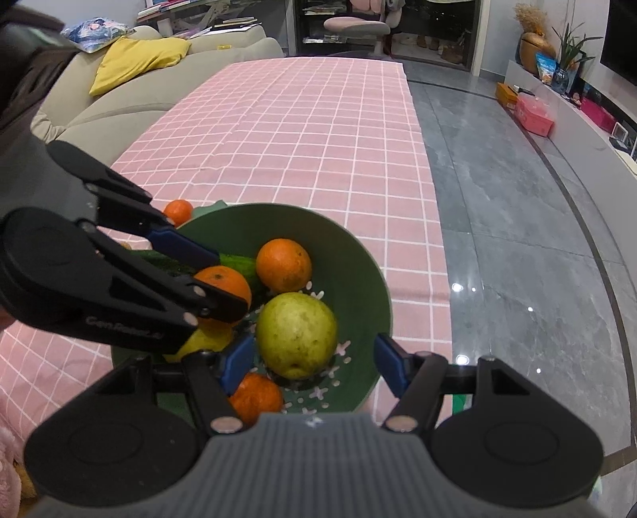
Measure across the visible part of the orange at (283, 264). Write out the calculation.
Actual size ≈ 4.5 cm
Edge pixels: (256, 269), (310, 261)
Size in pixels = sqrt((310 - 256)^2 + (269 - 261)^2) = 55 px
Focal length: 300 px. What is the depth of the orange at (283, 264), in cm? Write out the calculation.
Distance from the camera = focal length * actual size / size in pixels = 300 * 4.5 / 55 = 24.5 cm
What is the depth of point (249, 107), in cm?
56.8
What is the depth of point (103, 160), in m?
0.520
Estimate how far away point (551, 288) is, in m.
0.743
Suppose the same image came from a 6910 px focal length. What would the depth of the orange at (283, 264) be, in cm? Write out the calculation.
Distance from the camera = focal length * actual size / size in pixels = 6910 * 4.5 / 55 = 565.4 cm
